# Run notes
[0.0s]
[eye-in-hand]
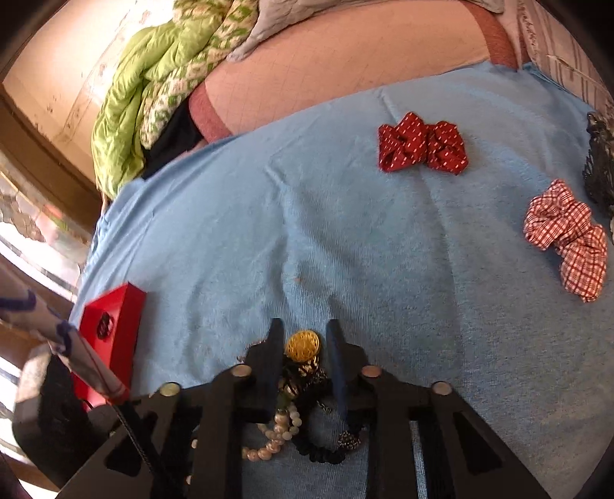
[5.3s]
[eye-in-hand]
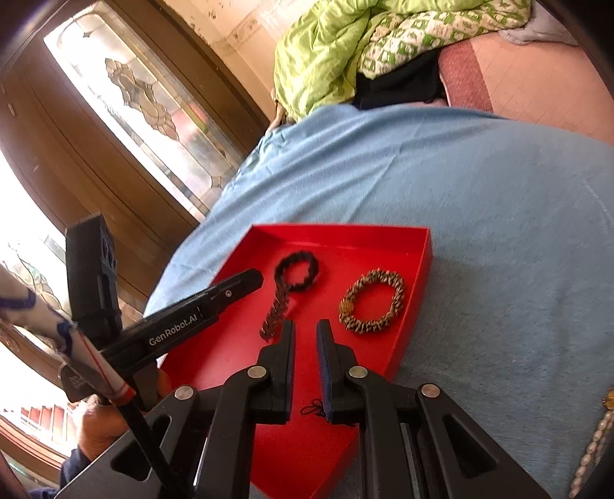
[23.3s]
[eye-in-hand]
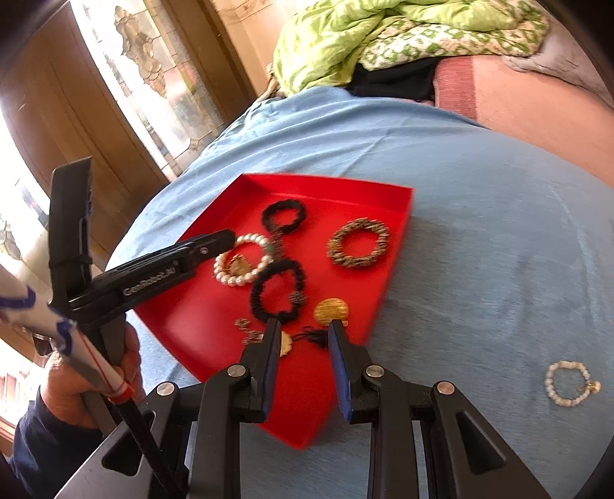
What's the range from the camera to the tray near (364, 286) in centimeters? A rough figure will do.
about 20 cm

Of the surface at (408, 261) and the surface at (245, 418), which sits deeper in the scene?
the surface at (408, 261)

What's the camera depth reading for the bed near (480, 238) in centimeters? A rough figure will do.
about 19 cm

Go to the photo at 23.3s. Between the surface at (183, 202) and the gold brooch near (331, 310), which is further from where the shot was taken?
the surface at (183, 202)

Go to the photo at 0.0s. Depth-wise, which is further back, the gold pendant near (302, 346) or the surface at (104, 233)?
the surface at (104, 233)

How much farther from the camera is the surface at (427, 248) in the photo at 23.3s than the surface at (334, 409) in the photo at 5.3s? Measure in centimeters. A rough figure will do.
14 cm

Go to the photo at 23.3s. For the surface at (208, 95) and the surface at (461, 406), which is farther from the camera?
the surface at (208, 95)

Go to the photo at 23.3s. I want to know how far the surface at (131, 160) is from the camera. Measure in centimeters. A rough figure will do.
about 65 cm

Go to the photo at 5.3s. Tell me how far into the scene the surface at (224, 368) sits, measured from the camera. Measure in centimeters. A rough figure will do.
about 23 cm

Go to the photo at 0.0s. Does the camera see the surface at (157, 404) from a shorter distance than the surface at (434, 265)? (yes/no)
yes

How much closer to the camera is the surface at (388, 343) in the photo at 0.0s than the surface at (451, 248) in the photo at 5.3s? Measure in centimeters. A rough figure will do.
5 cm

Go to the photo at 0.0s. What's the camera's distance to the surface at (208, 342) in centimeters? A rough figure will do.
about 20 cm

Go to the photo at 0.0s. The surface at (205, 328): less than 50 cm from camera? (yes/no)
yes

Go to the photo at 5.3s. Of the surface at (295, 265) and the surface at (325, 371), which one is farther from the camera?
the surface at (295, 265)

